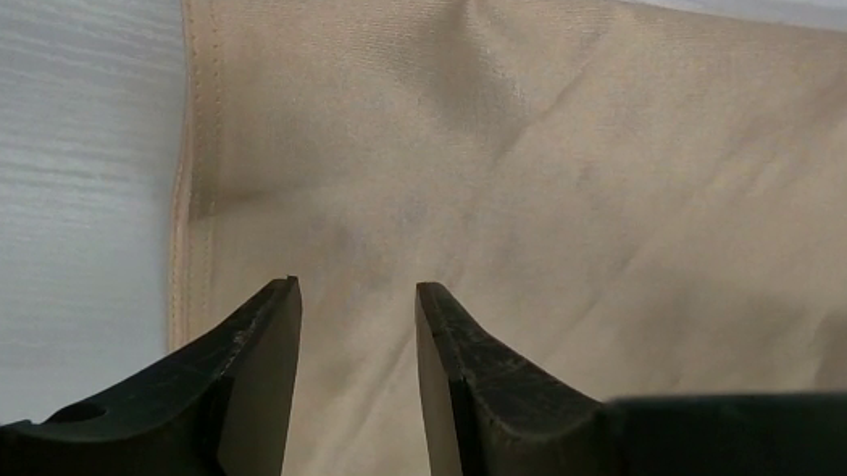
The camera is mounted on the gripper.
The distance from the camera to the napkin at (x=538, y=150) is 19.5 centimetres.
